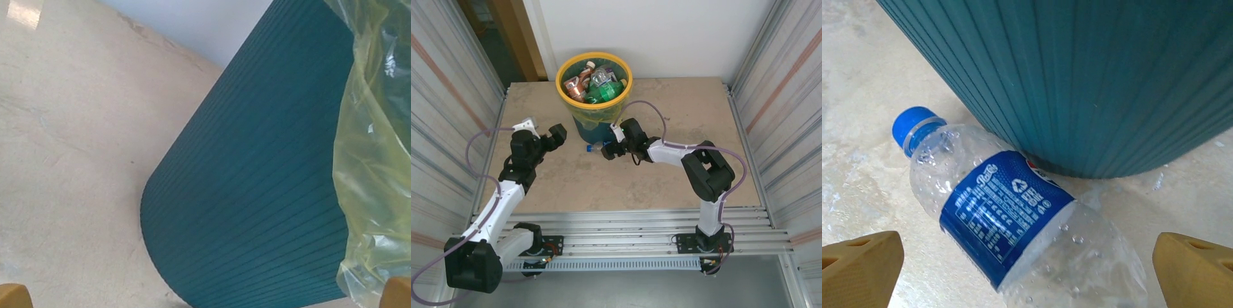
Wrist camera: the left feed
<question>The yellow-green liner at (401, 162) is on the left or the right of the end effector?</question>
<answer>right</answer>
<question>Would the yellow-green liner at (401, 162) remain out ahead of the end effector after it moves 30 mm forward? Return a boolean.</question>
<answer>true</answer>
